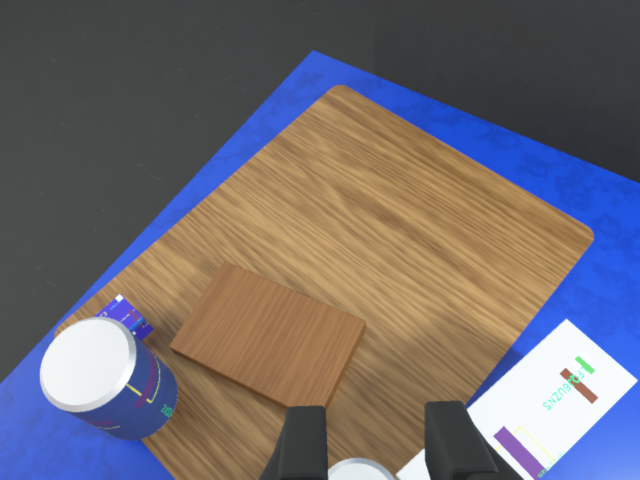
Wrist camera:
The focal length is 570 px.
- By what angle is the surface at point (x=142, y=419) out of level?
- About 90 deg
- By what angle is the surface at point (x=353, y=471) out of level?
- About 0 deg
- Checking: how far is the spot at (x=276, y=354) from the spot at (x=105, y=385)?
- About 15.0 centimetres
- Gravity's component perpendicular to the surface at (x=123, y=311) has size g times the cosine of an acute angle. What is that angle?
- About 0 deg
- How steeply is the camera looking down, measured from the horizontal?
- About 59 deg
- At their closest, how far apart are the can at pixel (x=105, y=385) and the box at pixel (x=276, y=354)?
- About 1.3 centimetres
